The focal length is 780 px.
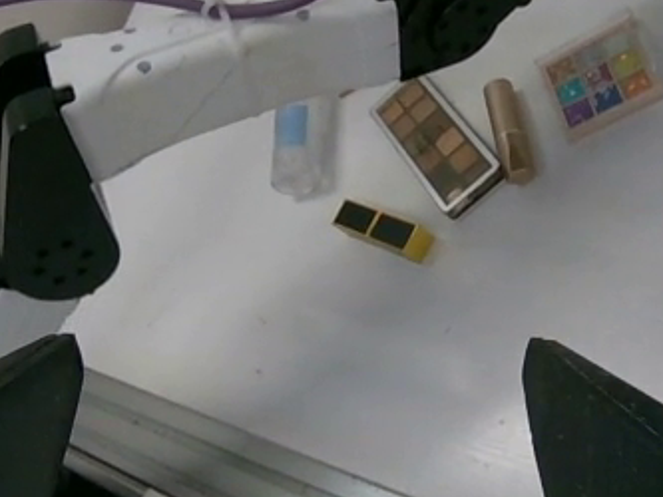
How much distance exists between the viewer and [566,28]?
0.553 m

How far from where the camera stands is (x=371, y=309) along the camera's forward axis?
1.838 ft

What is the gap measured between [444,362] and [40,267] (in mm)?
256

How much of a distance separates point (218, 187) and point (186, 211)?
0.040 metres

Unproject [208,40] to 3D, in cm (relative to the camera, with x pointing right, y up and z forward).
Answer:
(-5.9, 10.0, 37.6)

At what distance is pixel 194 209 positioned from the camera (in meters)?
0.722

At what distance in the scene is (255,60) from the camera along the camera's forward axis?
0.385 meters

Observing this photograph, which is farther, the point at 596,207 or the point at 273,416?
the point at 273,416

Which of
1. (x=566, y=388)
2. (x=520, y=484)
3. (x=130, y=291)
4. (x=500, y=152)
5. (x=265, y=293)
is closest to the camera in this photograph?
(x=566, y=388)

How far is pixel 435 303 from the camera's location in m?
0.530

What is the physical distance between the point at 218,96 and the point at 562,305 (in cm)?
24.2

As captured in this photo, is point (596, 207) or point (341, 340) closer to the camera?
point (596, 207)

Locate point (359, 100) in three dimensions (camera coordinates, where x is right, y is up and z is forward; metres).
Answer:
(0.023, 0.123, 0.648)

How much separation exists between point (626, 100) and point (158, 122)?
0.299 meters

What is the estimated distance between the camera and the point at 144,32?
1.289ft

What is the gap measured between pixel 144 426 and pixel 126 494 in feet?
0.187

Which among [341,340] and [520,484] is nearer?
[520,484]

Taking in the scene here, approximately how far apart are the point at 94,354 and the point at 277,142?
0.275 metres

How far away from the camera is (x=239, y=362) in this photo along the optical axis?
0.616 metres

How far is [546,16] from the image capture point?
1.864 feet

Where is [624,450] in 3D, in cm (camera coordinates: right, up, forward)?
(3.7, -2.6, 9.9)

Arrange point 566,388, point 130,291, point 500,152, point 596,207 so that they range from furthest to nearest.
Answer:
1. point 130,291
2. point 500,152
3. point 596,207
4. point 566,388

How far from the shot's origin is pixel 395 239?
0.544 meters
